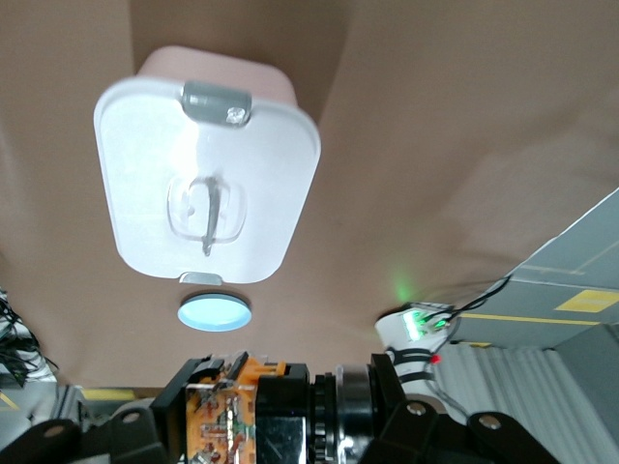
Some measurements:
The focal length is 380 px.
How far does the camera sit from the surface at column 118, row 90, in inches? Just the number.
13.8

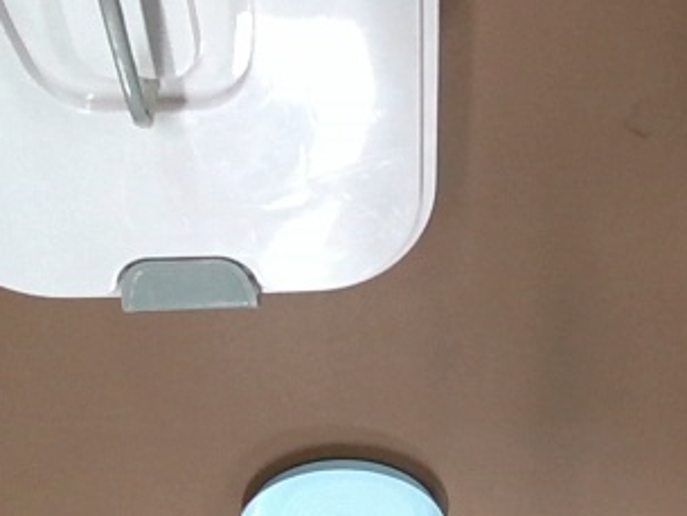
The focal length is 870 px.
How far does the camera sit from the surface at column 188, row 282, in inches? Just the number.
17.0

